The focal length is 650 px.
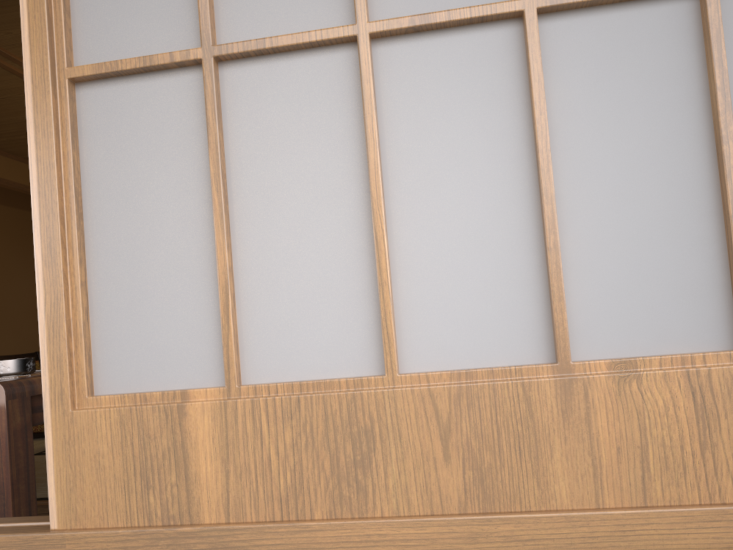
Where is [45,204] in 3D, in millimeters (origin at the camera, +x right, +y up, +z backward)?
(-274, 60, -558)

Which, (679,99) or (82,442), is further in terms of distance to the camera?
(679,99)

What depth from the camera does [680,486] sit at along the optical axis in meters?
0.47

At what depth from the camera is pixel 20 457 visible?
127cm

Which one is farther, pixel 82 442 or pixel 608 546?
pixel 82 442

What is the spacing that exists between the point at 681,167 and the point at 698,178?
0.44ft

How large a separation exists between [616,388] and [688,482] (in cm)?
8

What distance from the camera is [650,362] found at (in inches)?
19.0

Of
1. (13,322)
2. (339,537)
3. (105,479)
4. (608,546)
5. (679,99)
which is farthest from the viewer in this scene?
(13,322)

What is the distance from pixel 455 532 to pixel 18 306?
8182mm

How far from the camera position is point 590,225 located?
3.44 metres

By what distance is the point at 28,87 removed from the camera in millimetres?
568

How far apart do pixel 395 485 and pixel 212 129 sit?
12.8 inches

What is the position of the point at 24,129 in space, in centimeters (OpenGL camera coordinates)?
(-301, 128, -579)

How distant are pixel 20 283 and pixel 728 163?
27.4 feet

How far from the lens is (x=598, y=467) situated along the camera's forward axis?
48 centimetres

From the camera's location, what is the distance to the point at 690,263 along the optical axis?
346cm

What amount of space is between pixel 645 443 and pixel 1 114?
237 inches

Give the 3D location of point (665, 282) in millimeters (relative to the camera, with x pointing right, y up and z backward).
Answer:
(1623, -40, -3532)

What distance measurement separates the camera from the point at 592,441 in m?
0.48

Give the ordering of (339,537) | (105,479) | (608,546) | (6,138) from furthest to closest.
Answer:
(6,138)
(105,479)
(339,537)
(608,546)

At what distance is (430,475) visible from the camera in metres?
0.50

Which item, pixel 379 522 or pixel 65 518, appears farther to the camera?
pixel 65 518
